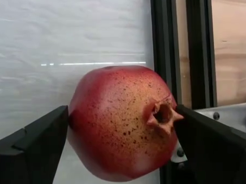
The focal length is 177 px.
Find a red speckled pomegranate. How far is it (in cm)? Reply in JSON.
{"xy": [120, 123], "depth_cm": 9.4}
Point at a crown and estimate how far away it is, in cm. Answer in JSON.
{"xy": [161, 114], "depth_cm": 9.9}
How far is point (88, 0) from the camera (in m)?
0.170
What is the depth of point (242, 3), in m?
0.244
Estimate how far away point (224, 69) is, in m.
0.229
